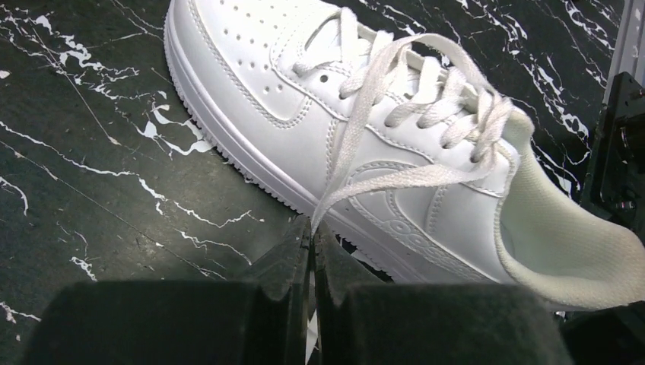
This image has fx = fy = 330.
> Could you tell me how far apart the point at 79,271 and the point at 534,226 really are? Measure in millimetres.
Approx. 250mm
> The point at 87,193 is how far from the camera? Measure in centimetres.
Approx. 17.2cm
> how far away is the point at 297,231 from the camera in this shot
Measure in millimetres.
Approx. 126mm
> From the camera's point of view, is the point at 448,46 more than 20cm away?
No
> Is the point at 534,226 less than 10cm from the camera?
No
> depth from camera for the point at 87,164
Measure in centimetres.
Approx. 17.5cm
